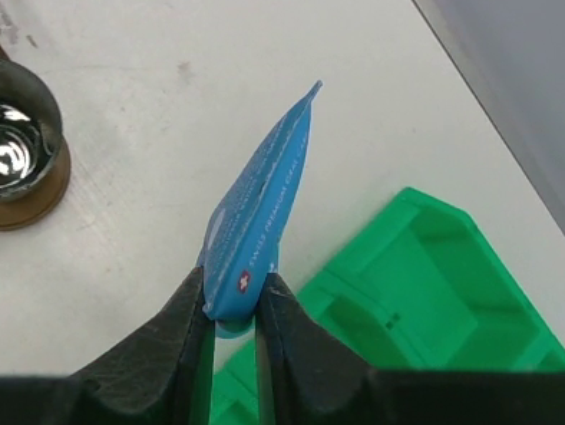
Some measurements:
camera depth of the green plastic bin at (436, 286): 0.577 metres
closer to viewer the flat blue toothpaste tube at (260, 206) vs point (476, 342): the flat blue toothpaste tube at (260, 206)
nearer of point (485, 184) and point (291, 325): point (291, 325)
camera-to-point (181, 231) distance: 0.482 metres
